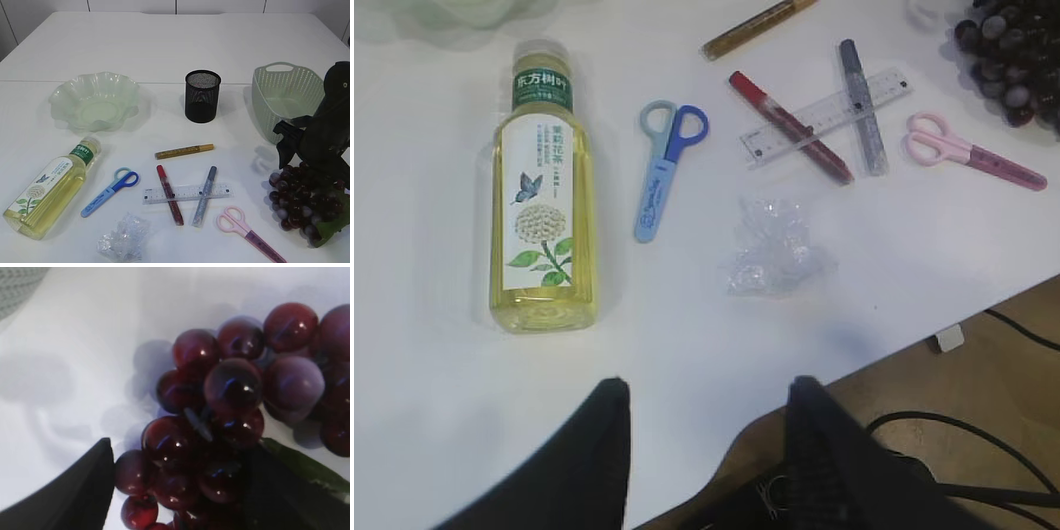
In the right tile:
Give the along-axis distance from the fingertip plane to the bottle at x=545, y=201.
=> 23.7 centimeters
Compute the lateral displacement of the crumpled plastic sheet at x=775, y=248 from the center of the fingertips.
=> right 5.2 centimeters
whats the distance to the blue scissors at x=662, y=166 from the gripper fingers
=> 33.3 centimeters
